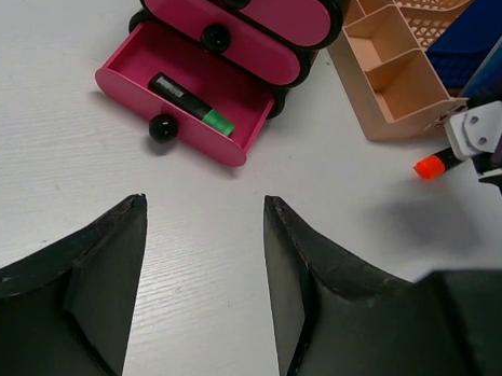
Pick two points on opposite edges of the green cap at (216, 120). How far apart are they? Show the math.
Physical size ≈ 3.1 cm
Opposite edges: (207, 114), (231, 130)
Size in pixels = √((231 - 207)² + (130 - 114)²) = 29 px
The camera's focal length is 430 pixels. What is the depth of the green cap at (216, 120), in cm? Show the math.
Depth = focal length × physical size / size in pixels = 430 × 3.1 / 29 = 46.0 cm
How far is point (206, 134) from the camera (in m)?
0.432
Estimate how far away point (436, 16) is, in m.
0.631
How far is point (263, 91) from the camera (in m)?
0.486
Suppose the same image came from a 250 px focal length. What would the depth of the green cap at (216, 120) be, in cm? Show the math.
Depth = focal length × physical size / size in pixels = 250 × 3.1 / 29 = 26.7 cm
